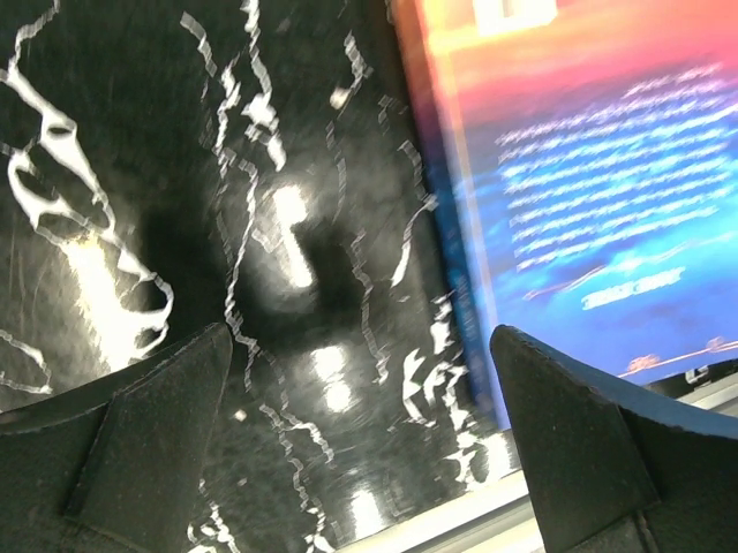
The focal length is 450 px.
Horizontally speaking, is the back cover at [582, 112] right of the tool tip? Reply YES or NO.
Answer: YES.
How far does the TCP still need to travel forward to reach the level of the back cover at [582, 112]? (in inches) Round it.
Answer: 3
